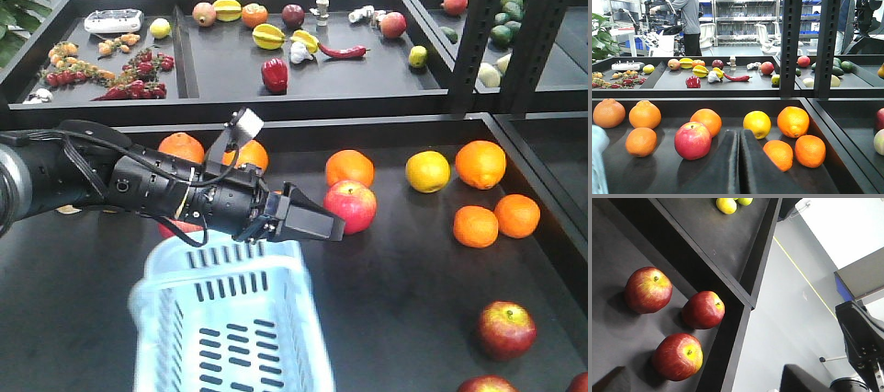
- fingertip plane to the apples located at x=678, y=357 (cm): 26.0
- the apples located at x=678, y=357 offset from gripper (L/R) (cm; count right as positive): -4.1
